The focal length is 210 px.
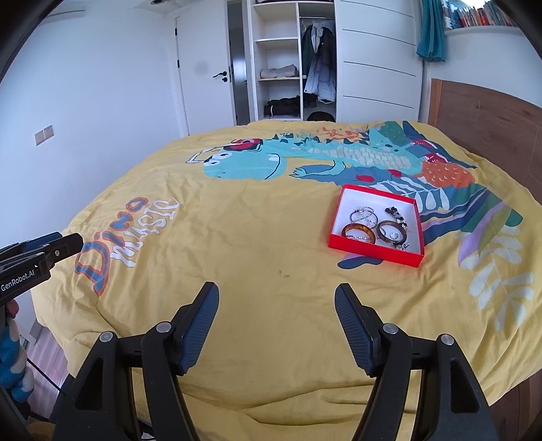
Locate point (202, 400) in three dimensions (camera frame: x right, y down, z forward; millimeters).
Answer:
(-102, 254, 209)

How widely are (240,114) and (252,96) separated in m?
0.489

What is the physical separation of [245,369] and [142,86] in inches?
96.70

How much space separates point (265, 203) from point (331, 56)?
1514 mm

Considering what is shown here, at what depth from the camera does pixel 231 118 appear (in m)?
1.924

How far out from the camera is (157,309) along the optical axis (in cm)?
31.2

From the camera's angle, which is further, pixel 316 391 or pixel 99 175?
pixel 99 175

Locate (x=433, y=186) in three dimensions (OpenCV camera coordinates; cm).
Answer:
(54.9, -12.4, 55.5)

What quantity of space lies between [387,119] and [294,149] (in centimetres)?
115.4

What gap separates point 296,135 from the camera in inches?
40.31

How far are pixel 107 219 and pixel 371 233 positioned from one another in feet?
2.643

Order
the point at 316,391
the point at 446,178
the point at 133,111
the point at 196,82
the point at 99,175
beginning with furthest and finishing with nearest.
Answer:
the point at 196,82 > the point at 133,111 > the point at 99,175 > the point at 446,178 > the point at 316,391

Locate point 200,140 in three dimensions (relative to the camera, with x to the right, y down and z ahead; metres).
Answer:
(-0.436, -0.494, 1.189)

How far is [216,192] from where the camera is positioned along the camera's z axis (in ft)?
2.050

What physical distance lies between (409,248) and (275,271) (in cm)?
29.5

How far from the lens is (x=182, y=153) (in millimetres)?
1016

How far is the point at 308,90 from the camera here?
1.481m

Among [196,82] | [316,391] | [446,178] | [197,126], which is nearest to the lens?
[316,391]

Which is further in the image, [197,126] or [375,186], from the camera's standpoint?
[197,126]

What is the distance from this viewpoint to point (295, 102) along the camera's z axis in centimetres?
162.5

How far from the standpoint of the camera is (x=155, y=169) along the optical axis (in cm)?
86.9

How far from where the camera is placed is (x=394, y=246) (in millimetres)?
401

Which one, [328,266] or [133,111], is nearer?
[328,266]
